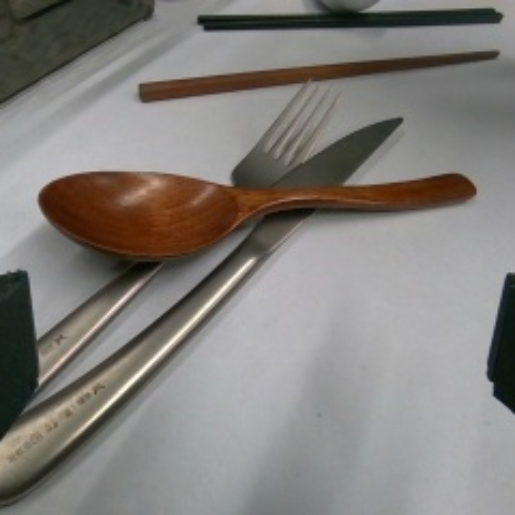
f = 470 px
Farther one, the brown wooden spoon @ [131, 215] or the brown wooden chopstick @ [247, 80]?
the brown wooden chopstick

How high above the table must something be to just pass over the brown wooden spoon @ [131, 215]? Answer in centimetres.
around 2.7 cm

